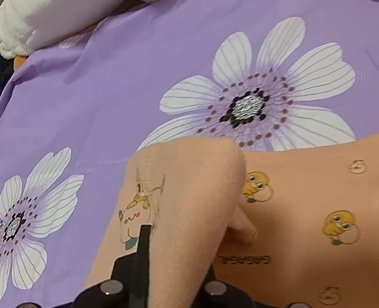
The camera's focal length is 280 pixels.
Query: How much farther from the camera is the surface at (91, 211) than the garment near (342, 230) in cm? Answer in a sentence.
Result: The surface at (91, 211) sits deeper in the scene than the garment near (342, 230), by 12.0 cm.
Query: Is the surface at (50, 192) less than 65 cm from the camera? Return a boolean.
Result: True
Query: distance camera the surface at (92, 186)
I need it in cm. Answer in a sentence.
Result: The estimated depth of the surface at (92, 186) from the camera is 29.4 cm.
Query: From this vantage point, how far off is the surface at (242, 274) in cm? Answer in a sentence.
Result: From the lens, the surface at (242, 274) is about 16.2 cm away.
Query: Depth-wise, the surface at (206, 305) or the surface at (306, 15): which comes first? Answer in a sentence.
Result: The nearer to the camera, of the surface at (206, 305) and the surface at (306, 15), is the surface at (206, 305).
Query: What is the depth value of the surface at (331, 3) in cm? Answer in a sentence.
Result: The distance from the camera to the surface at (331, 3) is 27.4 cm.
